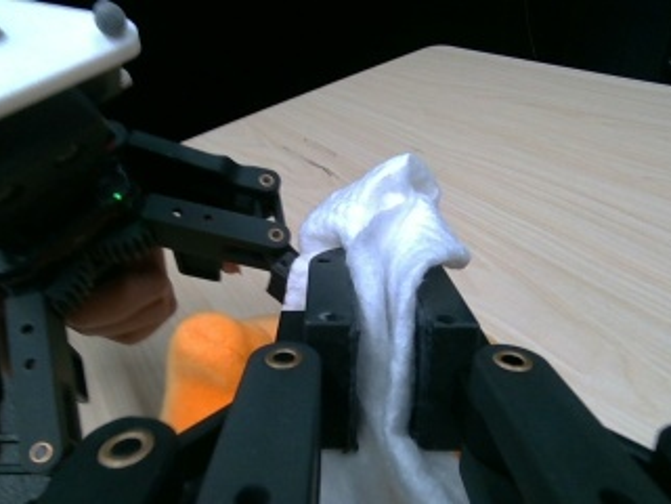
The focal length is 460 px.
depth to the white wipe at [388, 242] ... 89 mm
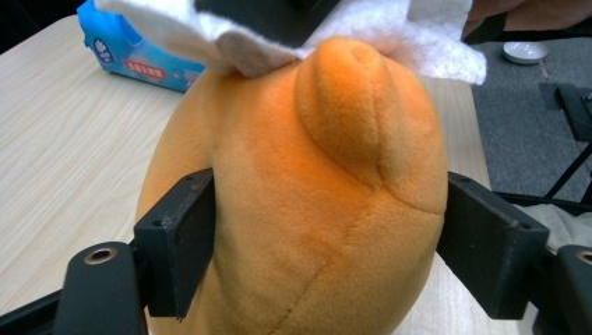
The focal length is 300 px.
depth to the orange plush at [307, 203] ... 71 mm
